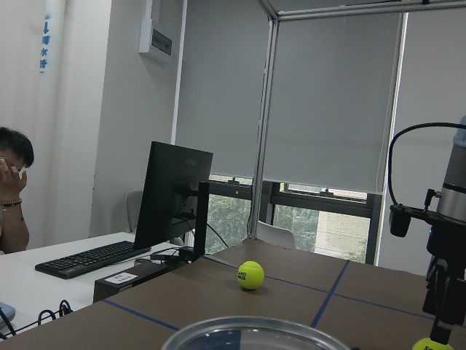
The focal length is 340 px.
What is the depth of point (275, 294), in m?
0.83
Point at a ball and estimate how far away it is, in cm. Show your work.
Location: (251, 275)
Edge pixels: (250, 261), (250, 289)
Apparent span = 289 - 261 = 28 px
Actual span ≈ 6.7 cm
Depth = focal length × actual span / apparent span = 340 × 6.7 / 28 = 81.4 cm
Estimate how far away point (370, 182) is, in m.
2.35
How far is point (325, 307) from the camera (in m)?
0.79
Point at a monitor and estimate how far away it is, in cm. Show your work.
Location: (173, 204)
Edge pixels: (170, 239), (183, 147)
Apparent span = √((183 - 170)² + (239 - 147)²) = 93 px
Actual span ≈ 31.1 cm
Depth = focal length × actual span / apparent span = 340 × 31.1 / 93 = 113.7 cm
